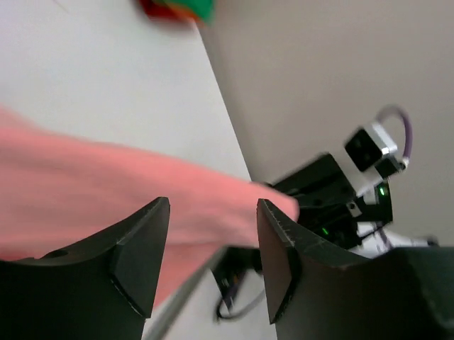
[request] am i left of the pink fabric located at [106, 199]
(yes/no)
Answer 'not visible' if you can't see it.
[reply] No.
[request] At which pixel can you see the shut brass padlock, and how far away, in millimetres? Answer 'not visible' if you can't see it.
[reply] not visible
